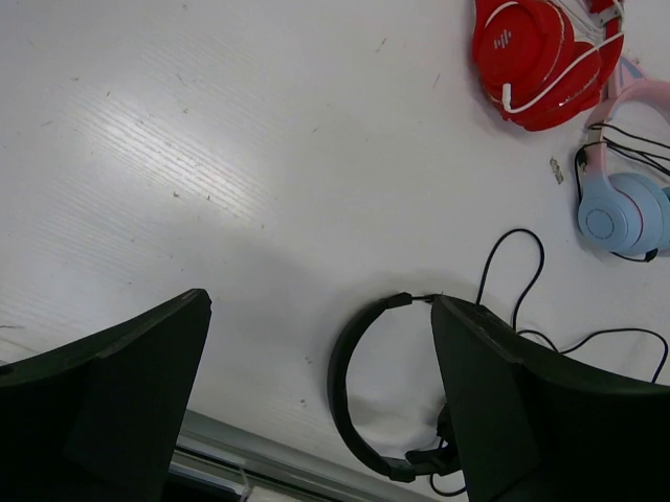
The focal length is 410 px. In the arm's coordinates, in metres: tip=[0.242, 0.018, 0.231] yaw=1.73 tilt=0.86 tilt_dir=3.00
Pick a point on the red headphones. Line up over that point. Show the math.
Red headphones: pixel (534, 47)
Spot straight below the gripper: (247, 255)
Gap right in the picture ≈ 0.229 m
Gap up in the picture ≈ 0.176 m
Picture right, in the arm's axes = (cos(yaw), sin(yaw)) = (cos(1.73), sin(1.73)) = (-0.159, 0.987)
Picture up, in the arm's axes = (-sin(yaw), cos(yaw)) = (-0.987, -0.159)
Move = gap right * picture right + gap up * picture up = 0.229 * (-0.159, 0.987) + 0.176 * (-0.987, -0.159) = (-0.210, 0.198) m
New position = tip + move = (0.242, 0.018) + (-0.210, 0.198) = (0.032, 0.216) m
Distance to move = sqrt((-0.210)^2 + 0.198^2) = 0.289 m
Lined up already (within 0.02 m)? 0.289 >= 0.02, so no
